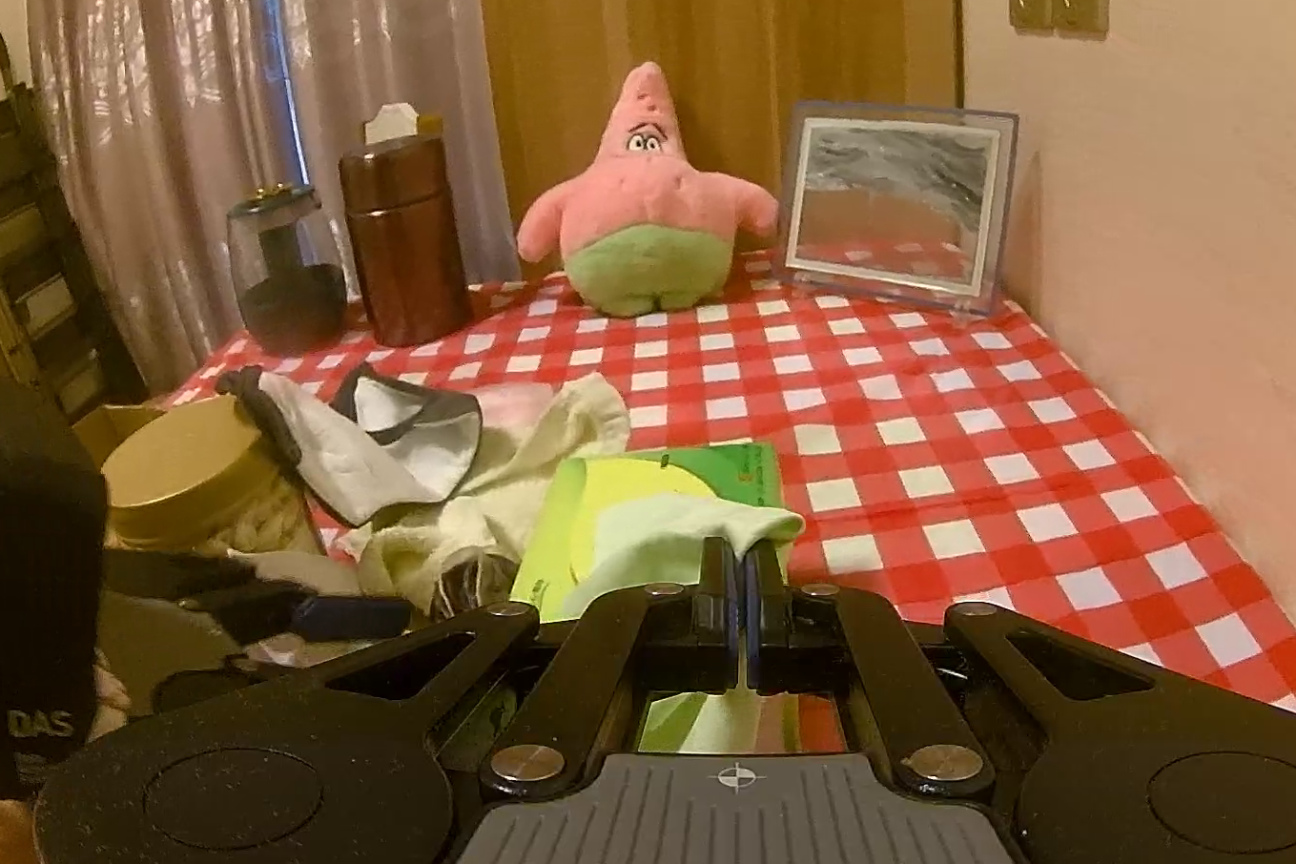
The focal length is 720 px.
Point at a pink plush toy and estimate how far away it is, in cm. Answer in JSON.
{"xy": [644, 227], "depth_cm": 60.1}
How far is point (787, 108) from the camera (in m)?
0.709
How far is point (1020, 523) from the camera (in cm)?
35.6
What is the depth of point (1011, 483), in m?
0.386
